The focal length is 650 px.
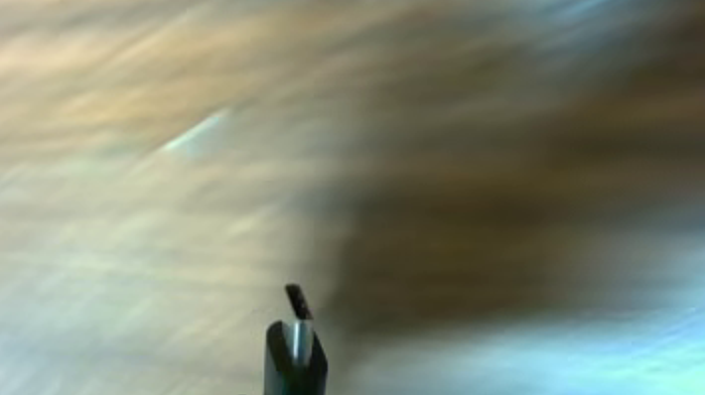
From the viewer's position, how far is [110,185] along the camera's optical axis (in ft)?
0.350

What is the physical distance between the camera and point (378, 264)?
93 millimetres

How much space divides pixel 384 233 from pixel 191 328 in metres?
0.047

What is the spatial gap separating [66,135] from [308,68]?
4.8 centimetres

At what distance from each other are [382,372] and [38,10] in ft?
0.253

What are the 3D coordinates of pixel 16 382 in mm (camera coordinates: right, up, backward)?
(-84, -46, -153)

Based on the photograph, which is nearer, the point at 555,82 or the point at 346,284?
the point at 555,82

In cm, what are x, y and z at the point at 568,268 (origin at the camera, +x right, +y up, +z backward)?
(2.7, -0.9, -8.2)

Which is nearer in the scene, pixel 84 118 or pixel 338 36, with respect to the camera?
pixel 338 36

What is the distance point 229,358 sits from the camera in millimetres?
116

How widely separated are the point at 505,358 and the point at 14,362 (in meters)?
0.119

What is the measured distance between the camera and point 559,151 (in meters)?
0.076

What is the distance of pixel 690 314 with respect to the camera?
79 mm

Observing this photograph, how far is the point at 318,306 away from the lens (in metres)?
0.102

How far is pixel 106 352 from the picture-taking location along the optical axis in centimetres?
13.1

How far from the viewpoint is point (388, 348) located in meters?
0.100

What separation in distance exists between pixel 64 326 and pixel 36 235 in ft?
0.077

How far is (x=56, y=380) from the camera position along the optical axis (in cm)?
14.5

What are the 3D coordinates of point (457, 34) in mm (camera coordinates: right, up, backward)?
(12, 18, -74)

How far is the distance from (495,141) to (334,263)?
0.031 metres
